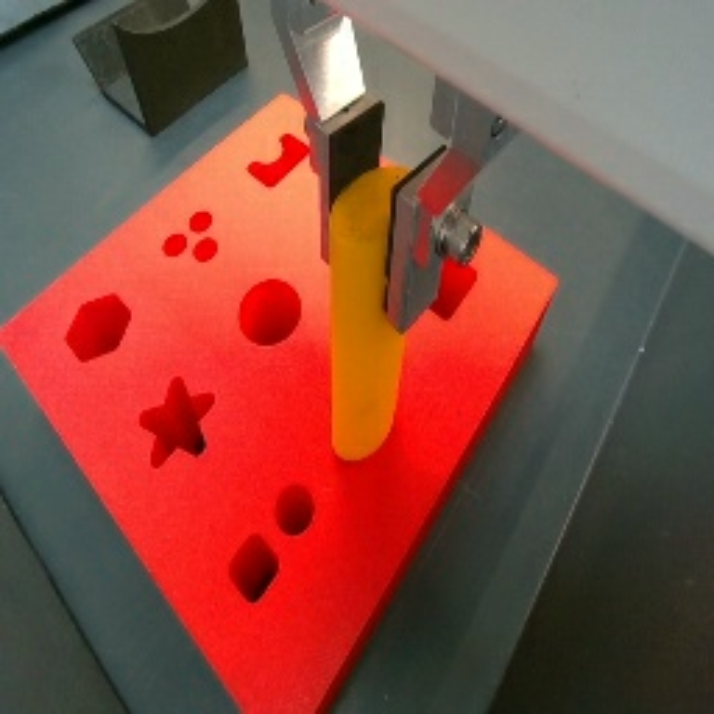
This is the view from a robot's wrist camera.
**please estimate depth for the point at (90, 347)
No need to be exact. Spell it out.**
two hundred fifty-seven millimetres

**please estimate depth for the point at (37, 87)
No need to be exact. Spell it out.**
four hundred thirty-five millimetres

**please estimate depth for the point at (517, 400)
No need to be exact. Spell it out.**
two hundred seventy-five millimetres

**please estimate depth for the point at (592, 548)
No need to be exact. Spell it out.**
two hundred ten millimetres

**please estimate depth for the point at (99, 62)
No need to be exact. Spell it out.**
four hundred sixteen millimetres

